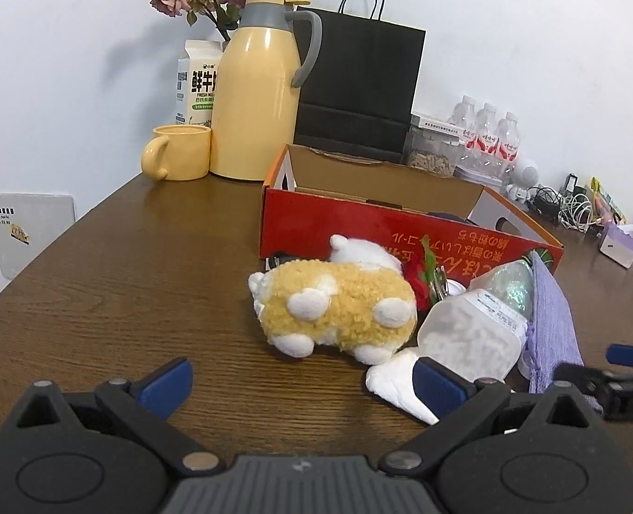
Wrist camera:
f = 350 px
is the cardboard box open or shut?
open

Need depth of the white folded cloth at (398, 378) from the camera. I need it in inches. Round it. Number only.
8

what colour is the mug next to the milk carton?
yellow

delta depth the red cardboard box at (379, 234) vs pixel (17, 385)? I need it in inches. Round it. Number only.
6

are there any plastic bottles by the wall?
yes, clear ones

